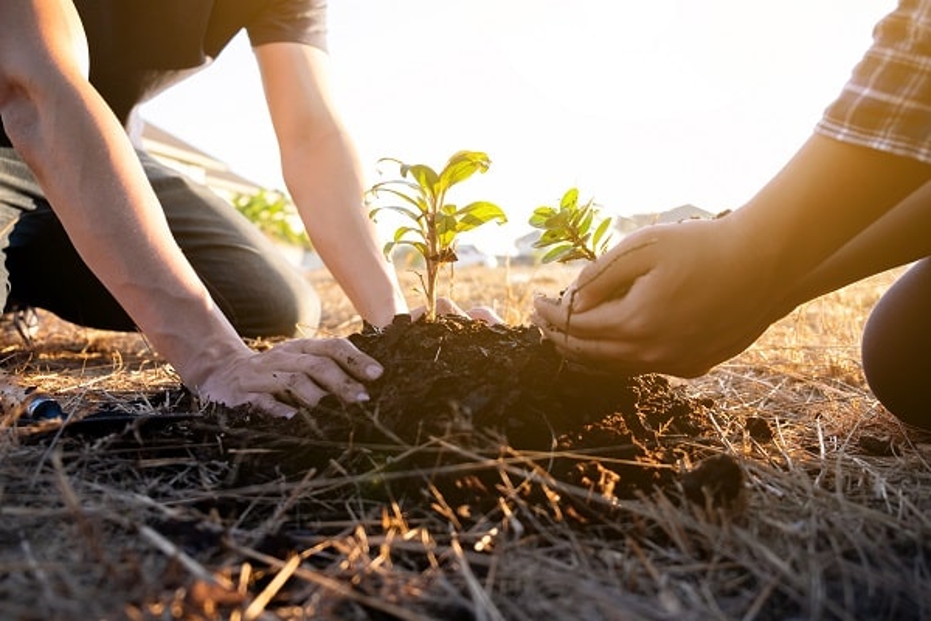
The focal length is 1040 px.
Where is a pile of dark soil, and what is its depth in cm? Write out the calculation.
Location: (503, 418)
Edge pixels: (242, 418), (717, 437)
Span in the image = √((717 − 242)² + (437 − 418)²) = 475 px
Physical span ≈ 38.0 cm
Depth = focal length × physical span ÷ span in the image = 1040 × 38.0 ÷ 475 = 83.2 cm
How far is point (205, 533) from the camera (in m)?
0.702
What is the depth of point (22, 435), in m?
0.840
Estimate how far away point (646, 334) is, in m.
0.794
